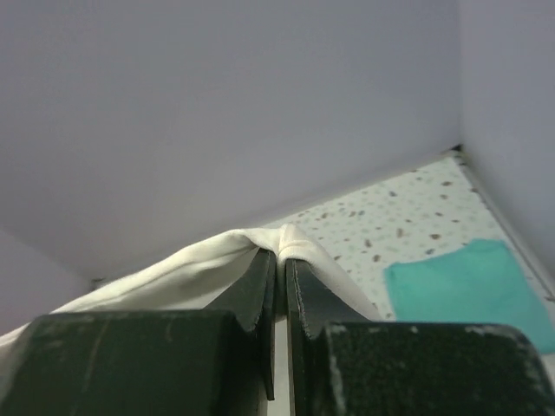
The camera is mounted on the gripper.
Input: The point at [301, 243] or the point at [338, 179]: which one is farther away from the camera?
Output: The point at [338, 179]
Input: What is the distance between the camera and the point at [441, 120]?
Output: 31.3 in
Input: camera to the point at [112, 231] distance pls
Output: 37.4 in
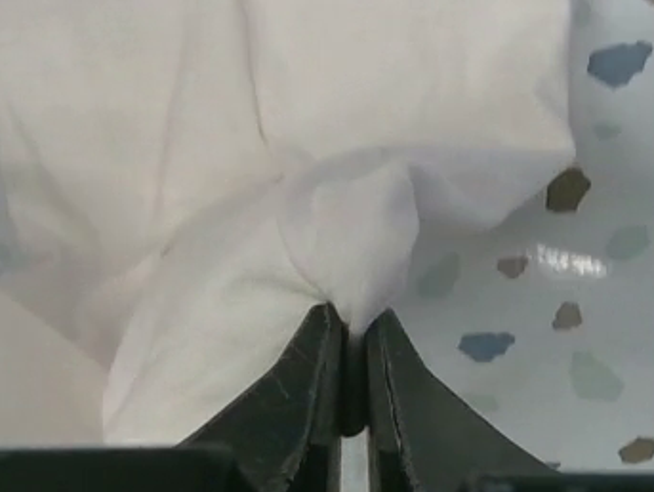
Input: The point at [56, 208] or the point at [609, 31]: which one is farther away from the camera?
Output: The point at [56, 208]
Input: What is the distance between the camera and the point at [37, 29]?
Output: 11.8 in
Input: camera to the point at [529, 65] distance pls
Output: 8.6 in
